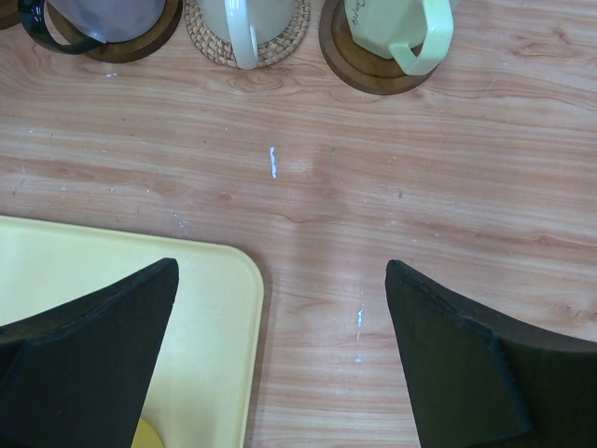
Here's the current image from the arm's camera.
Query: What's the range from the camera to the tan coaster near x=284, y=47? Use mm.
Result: Roughly 304 mm.
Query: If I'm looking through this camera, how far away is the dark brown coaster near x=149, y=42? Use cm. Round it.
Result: Roughly 30 cm.
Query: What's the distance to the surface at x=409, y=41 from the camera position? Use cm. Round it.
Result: Roughly 26 cm.
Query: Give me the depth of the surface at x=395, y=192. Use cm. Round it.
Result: Roughly 30 cm.
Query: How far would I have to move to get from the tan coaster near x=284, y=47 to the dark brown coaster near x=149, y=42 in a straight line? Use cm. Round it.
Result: Roughly 11 cm.
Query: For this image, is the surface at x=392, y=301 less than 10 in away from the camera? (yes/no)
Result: Yes.
